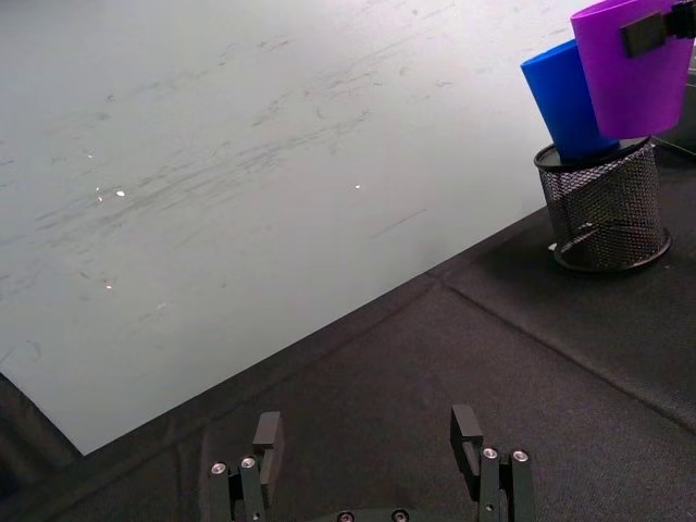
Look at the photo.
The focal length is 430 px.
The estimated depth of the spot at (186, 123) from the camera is 23.1 in.
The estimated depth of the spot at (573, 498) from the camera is 8.4 in.
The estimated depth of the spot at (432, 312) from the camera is 15.5 in.
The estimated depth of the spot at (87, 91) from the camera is 21.3 in.
